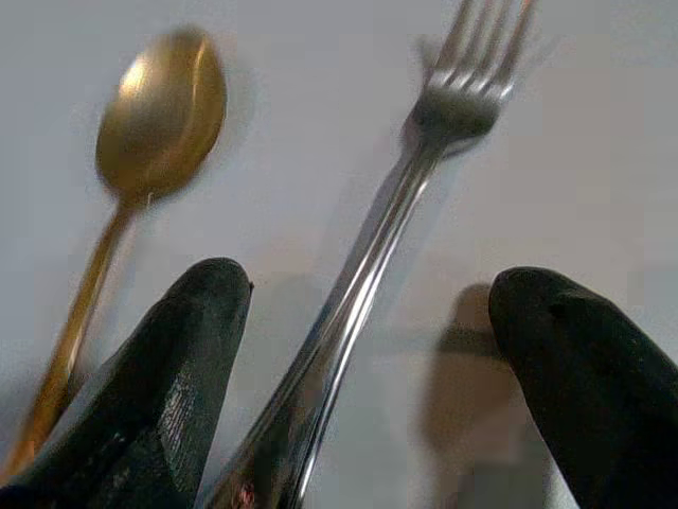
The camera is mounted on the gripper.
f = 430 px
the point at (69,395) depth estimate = 4.1 in
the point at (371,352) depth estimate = 4.1 in
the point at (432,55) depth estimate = 5.4 in
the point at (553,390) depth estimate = 3.0 in
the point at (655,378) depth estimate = 2.4 in
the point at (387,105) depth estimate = 5.3 in
